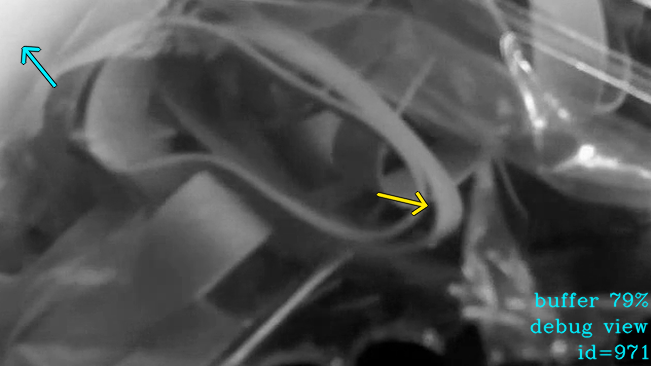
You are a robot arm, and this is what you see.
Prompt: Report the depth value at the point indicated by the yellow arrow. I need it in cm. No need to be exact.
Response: 11

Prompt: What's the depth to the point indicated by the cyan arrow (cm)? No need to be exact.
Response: 13

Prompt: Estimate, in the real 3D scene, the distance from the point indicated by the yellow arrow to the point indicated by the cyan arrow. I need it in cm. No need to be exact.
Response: 8

